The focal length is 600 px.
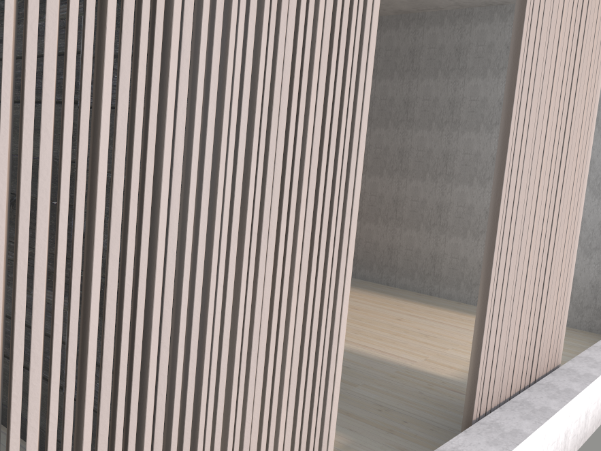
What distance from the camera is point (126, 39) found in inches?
36.9

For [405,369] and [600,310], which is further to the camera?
[600,310]

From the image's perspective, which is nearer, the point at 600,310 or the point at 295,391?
the point at 295,391

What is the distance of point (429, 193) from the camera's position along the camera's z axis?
5942 mm

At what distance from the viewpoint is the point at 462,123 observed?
18.7 feet

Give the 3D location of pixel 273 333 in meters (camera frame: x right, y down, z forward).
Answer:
(-0.06, 0.23, 1.30)

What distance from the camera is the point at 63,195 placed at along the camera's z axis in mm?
892

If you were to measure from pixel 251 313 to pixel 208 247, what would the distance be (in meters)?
0.19

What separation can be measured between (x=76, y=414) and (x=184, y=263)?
1.01 feet

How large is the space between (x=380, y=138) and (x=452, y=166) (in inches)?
35.0

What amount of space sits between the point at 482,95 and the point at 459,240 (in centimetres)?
138

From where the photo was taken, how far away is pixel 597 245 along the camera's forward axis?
4963 mm

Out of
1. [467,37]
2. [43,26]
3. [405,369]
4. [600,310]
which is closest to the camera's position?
[43,26]

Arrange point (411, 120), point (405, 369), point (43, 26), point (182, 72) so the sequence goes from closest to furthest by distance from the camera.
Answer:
1. point (182, 72)
2. point (43, 26)
3. point (405, 369)
4. point (411, 120)

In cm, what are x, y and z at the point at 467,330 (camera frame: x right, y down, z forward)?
(131, 82, 468)

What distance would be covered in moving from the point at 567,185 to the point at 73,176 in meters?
2.14

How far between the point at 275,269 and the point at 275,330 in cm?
13

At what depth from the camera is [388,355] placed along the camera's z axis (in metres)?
3.86

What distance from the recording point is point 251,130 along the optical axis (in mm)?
1186

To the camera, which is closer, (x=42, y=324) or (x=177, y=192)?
(x=42, y=324)

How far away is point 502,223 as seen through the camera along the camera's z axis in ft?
7.33

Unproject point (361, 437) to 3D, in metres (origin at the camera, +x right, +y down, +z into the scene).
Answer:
(0.27, 0.93, 2.62)

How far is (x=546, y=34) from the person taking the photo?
2305 mm
